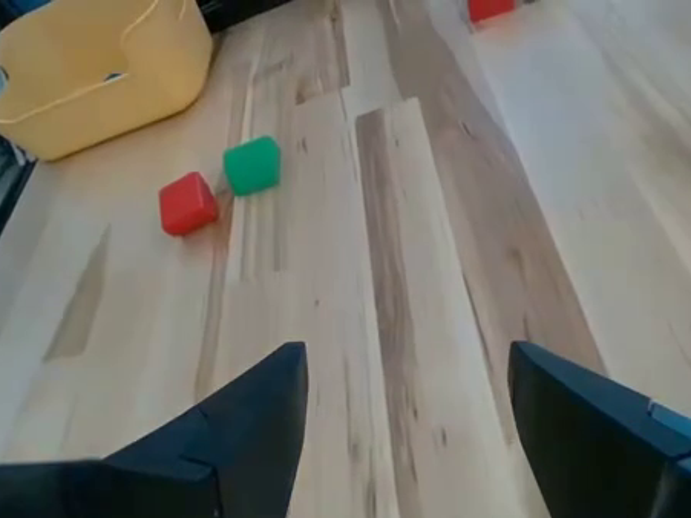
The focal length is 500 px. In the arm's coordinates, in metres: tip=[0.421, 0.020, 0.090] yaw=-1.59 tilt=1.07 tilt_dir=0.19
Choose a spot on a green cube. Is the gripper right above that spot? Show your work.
Green cube: at (252, 163)
Where the gripper would land: (487, 485)
Error right in the image ~ -0.116 m
Error up in the image ~ 0.202 m
Image right, in the arm's axes = (cos(yaw), sin(yaw)) = (cos(-1.59), sin(-1.59)) = (-0.019, -1.000)
Image up, in the arm's axes = (-sin(yaw), cos(yaw)) = (1.000, -0.019)
Move = error right * image right + error up * image up = -0.116 * (-0.019, -1.000) + 0.202 * (1.000, -0.019) = (0.204, 0.112) m
Goal = tip + move = (0.421, 0.020) + (0.204, 0.112) = (0.625, 0.132) m
Distance to move = sqrt(0.204**2 + 0.112**2) = 0.233 m
Lined up (within 0.02 m)? 0.233 >= 0.02, so no
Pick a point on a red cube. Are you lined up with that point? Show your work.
Red cube: at (187, 203)
Where the gripper would land: (487, 485)
Error right in the image ~ -0.154 m
Error up in the image ~ 0.175 m
Image right, in the arm's axes = (cos(yaw), sin(yaw)) = (cos(-1.59), sin(-1.59)) = (-0.019, -1.000)
Image up, in the arm's axes = (-sin(yaw), cos(yaw)) = (1.000, -0.019)
Move = error right * image right + error up * image up = -0.154 * (-0.019, -1.000) + 0.175 * (1.000, -0.019) = (0.178, 0.151) m
Goal = tip + move = (0.421, 0.020) + (0.178, 0.151) = (0.599, 0.171) m
Distance to move = sqrt(0.178**2 + 0.151**2) = 0.233 m
Lined up (within 0.02 m)? 0.233 >= 0.02, so no
